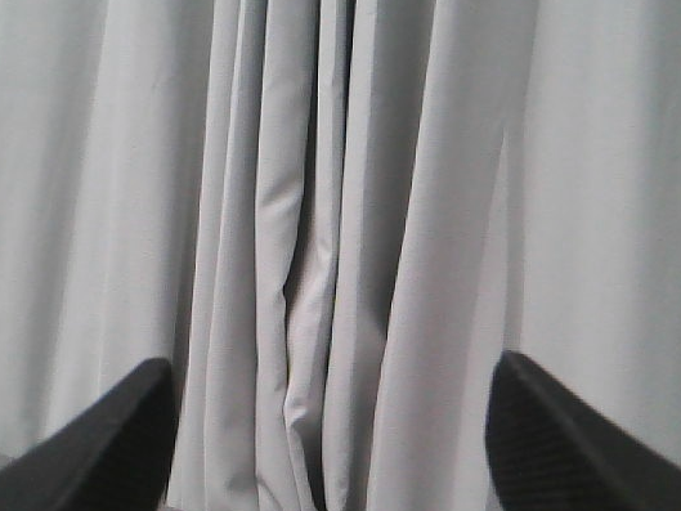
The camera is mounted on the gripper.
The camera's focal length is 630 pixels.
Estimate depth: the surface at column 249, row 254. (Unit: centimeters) 66.1 cm
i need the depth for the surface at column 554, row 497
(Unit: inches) 3.5 in
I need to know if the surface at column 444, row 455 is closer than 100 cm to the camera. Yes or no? yes
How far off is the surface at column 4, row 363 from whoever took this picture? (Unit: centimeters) 79.2 cm
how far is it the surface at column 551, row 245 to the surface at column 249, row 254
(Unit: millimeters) 302 mm
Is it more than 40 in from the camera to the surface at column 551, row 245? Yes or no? no
